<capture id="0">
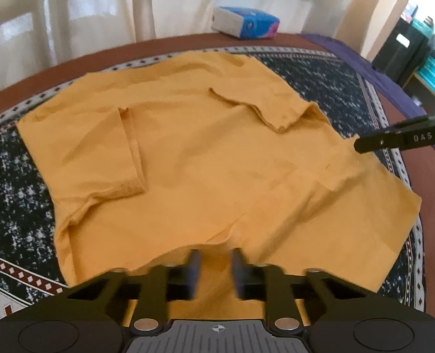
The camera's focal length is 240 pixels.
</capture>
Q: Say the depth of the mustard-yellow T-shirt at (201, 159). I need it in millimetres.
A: 230 millimetres
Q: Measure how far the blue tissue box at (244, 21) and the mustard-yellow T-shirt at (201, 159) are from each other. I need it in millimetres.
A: 379 millimetres
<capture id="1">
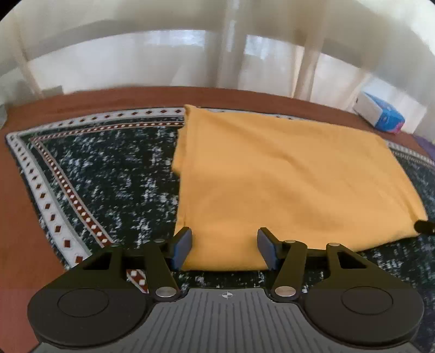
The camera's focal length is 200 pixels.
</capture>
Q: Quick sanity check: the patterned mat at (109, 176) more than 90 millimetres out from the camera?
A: Yes
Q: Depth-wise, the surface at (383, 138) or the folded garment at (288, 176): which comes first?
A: The folded garment at (288, 176)
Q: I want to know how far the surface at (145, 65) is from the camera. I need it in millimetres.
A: 332 millimetres
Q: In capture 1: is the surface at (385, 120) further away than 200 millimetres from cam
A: Yes
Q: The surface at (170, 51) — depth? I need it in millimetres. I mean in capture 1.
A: 315 millimetres
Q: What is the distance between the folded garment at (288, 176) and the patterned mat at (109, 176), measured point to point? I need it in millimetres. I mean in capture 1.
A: 192 millimetres
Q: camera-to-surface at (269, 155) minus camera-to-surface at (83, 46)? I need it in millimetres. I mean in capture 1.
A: -45 millimetres
